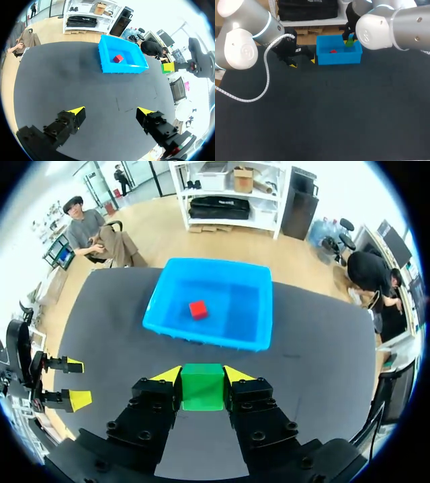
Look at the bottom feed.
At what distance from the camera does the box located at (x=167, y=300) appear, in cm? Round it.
The depth is 32 cm.
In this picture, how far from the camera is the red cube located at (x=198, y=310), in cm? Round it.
Roughly 29 cm from the viewpoint.
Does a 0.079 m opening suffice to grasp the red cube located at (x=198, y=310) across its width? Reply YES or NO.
YES
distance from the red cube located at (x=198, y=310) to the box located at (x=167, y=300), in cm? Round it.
It's about 8 cm.
